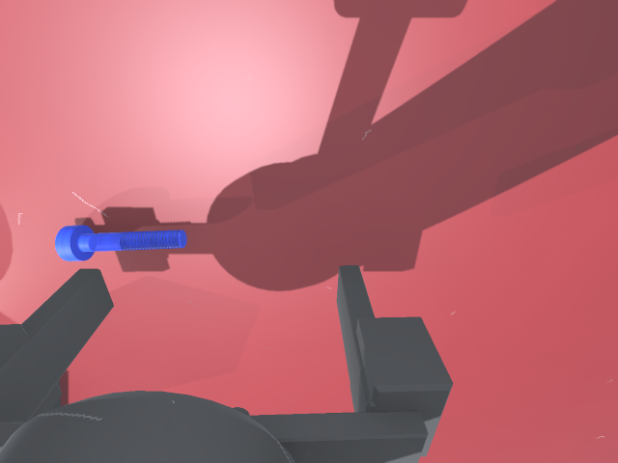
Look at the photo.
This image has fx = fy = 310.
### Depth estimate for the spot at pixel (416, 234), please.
14.1 cm

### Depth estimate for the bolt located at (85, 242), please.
12.7 cm

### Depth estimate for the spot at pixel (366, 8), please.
9.8 cm

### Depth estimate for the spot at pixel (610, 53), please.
10.5 cm

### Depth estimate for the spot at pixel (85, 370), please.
18.5 cm

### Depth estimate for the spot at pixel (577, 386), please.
20.0 cm

